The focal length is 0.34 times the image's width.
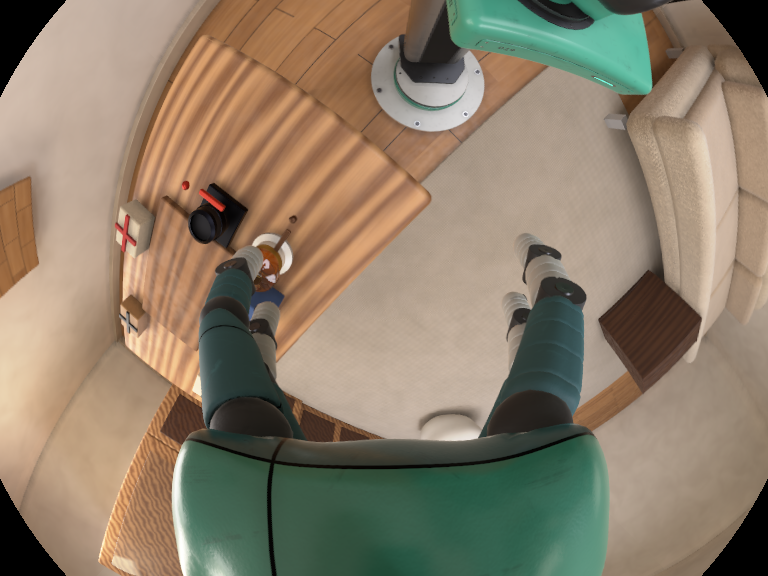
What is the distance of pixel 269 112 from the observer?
343 mm

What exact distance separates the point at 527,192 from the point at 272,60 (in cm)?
136.2

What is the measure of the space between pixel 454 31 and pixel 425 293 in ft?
4.150

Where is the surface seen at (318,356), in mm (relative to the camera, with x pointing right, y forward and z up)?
(-446, 1679, -466)

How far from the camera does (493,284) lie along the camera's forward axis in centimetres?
135.3

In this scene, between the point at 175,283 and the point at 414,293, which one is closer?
the point at 175,283

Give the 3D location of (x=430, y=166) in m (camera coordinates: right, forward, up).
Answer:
(0.208, 1.058, 0.544)

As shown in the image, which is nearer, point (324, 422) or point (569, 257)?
point (569, 257)

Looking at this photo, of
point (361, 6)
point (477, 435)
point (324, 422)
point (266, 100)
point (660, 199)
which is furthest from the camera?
point (324, 422)

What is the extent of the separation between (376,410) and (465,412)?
2.649 ft

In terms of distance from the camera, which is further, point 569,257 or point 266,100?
point 569,257

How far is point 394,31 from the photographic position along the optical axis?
713mm

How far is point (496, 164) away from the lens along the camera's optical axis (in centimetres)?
101.1

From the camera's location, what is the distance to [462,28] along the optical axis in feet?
0.512

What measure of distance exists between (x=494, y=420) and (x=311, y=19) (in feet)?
4.604

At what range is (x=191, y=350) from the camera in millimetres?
672

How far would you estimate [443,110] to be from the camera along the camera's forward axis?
880 mm

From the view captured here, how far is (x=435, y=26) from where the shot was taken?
15.42 inches

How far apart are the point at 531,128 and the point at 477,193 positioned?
1.421ft

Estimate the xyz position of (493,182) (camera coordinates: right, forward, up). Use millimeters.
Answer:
(508, 1058, 490)

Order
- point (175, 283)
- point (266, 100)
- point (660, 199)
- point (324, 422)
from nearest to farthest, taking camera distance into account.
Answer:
point (266, 100) < point (175, 283) < point (660, 199) < point (324, 422)

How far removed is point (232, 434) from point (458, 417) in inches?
91.36

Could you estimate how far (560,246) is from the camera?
1.211 m
